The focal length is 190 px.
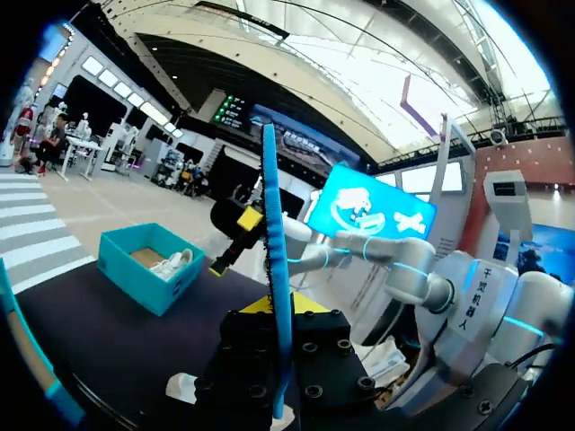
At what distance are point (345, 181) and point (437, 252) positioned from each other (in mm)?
1958

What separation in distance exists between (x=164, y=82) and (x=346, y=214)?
8.141 metres

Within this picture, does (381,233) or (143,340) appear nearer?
(143,340)

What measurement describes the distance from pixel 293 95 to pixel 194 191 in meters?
5.221

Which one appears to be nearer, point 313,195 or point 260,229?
point 260,229

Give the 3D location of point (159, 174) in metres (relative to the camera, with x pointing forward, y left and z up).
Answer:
(6.076, 4.899, 1.776)

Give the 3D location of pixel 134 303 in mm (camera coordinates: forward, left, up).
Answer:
(399, 460, -255)

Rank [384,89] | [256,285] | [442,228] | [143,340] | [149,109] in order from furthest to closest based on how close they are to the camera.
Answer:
1. [149,109]
2. [384,89]
3. [442,228]
4. [256,285]
5. [143,340]

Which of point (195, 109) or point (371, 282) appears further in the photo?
point (195, 109)

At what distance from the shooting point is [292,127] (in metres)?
6.731

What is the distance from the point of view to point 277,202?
0.266 ft

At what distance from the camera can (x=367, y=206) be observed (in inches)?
60.00

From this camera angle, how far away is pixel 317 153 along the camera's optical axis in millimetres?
6868

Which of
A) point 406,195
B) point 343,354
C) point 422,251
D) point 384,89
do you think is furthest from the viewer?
point 384,89

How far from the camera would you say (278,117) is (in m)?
6.676

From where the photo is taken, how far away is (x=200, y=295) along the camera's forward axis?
672mm

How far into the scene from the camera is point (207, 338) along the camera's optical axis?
46.7 cm

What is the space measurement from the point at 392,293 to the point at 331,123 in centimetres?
684.4

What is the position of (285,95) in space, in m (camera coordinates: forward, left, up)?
(5.609, 0.006, 4.347)

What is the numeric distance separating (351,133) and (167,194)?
6772mm

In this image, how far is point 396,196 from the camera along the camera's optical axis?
142.1 cm

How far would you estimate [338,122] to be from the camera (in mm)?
5675

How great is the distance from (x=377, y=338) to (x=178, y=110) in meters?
9.864
